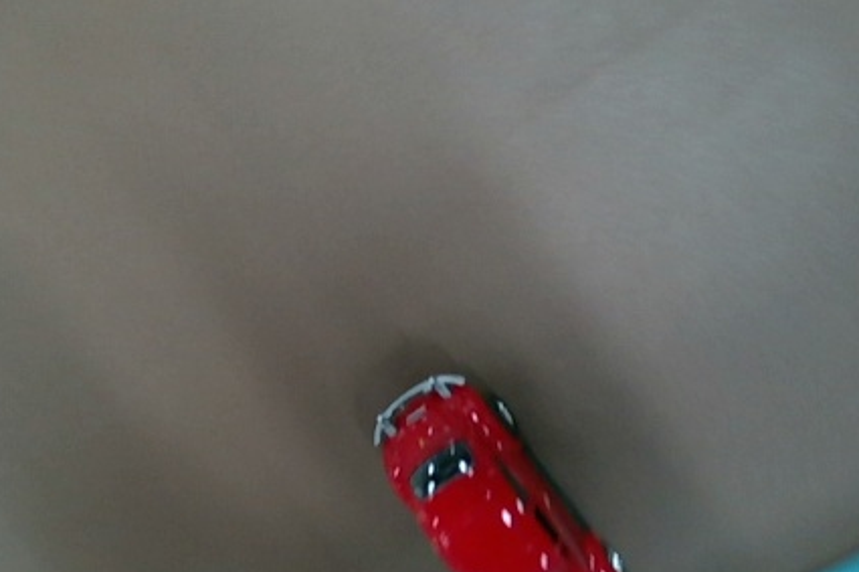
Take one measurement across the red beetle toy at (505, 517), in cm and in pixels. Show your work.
Actual size: about 4.4 cm
Opposite edges: (447, 561), (550, 483)
Apparent size = sqrt((550 - 447)^2 + (561 - 483)^2) = 129 px
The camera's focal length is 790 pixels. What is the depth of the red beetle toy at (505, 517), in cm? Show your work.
Distance from the camera = focal length * actual size / apparent size = 790 * 4.4 / 129 = 26.9 cm
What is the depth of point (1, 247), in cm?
29.0
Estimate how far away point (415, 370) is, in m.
0.280
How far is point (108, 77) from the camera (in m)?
0.270
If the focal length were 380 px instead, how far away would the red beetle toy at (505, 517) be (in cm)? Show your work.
Distance from the camera = focal length * actual size / apparent size = 380 * 4.4 / 129 = 13.0 cm
